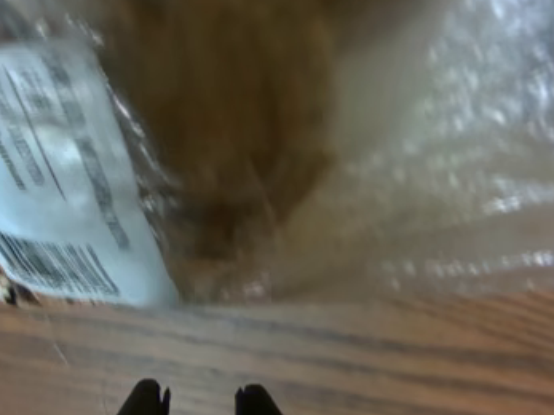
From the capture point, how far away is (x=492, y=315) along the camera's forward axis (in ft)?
0.406

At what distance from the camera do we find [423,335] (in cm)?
12.9

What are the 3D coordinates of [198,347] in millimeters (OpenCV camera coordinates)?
(-21, 37, 136)

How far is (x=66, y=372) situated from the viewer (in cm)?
14.5

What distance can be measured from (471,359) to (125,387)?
0.094 meters

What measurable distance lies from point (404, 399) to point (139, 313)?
7.4 centimetres

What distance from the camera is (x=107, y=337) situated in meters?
0.136

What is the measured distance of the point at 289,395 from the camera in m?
0.143

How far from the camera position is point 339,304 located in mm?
125

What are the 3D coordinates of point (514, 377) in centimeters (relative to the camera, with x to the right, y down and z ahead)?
(5.8, 4.2, 13.4)

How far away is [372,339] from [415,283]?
0.068 ft

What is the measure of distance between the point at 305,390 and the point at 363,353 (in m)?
0.021

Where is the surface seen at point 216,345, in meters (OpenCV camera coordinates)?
(-0.016, 0.036, 0.135)

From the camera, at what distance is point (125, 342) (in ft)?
0.449

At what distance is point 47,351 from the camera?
14.1cm

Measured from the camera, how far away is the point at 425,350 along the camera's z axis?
0.430 feet
